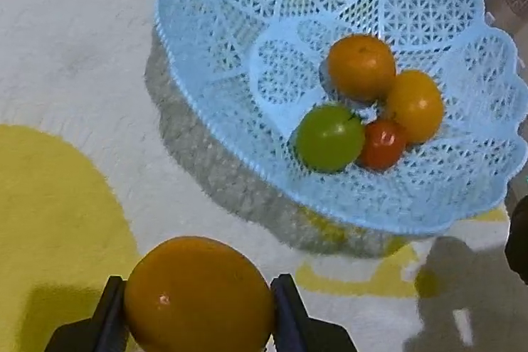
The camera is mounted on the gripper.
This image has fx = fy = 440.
Q: Looking at the picture, what's the actual width of the green fruit at pixel (329, 138)? Use inches. Number only.
A: 1.3
Q: Which is nearer to the camera, would you say: the red fruit at pixel (383, 147) or the orange at pixel (198, 304)?
A: orange
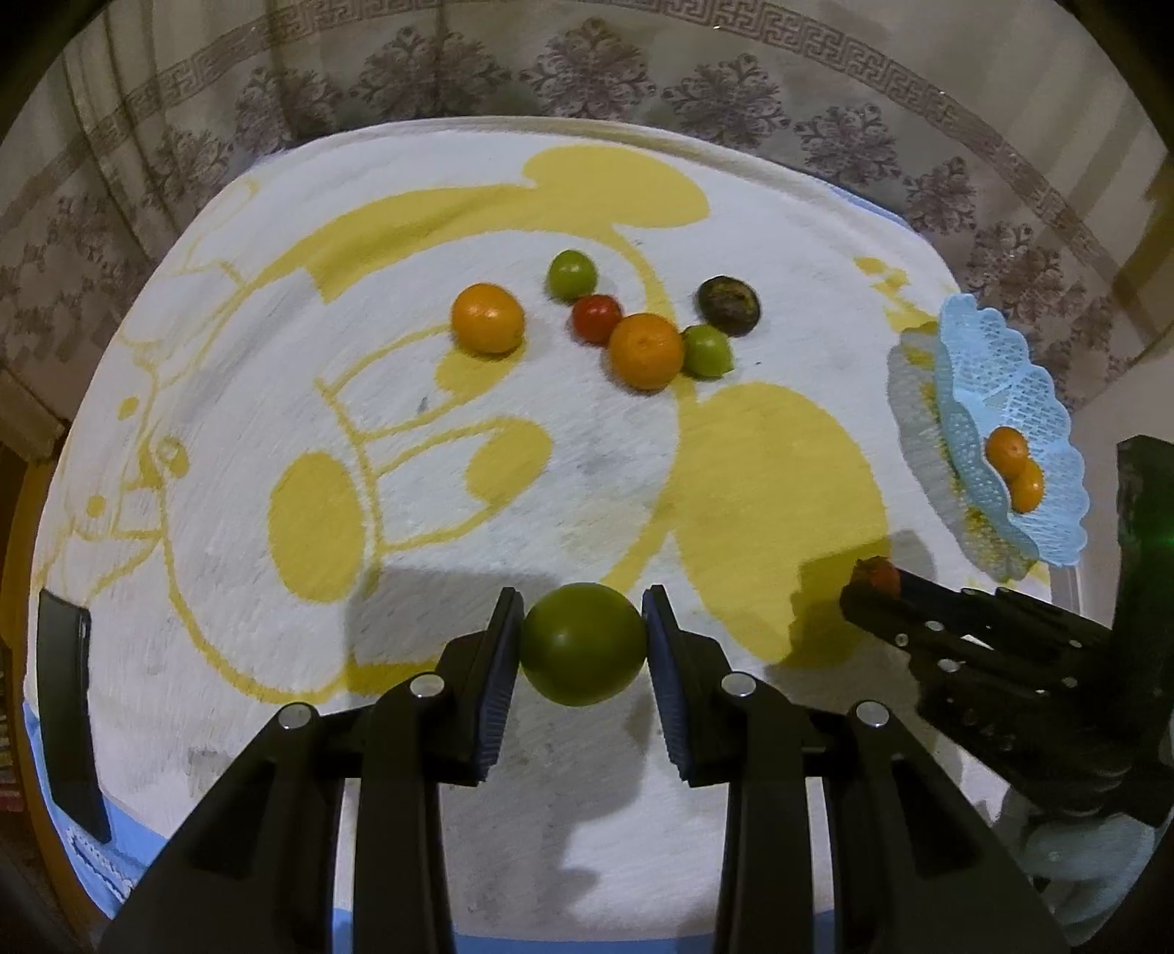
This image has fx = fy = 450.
Q: Looking at the picture, what's the actual width of the orange at pixel (646, 349)? Use inches. Number only.
A: 1.5
Q: Which is nearer to the camera, would you say: the red tomato at pixel (596, 316) or the smooth round green tomato at pixel (585, 641)?
A: smooth round green tomato
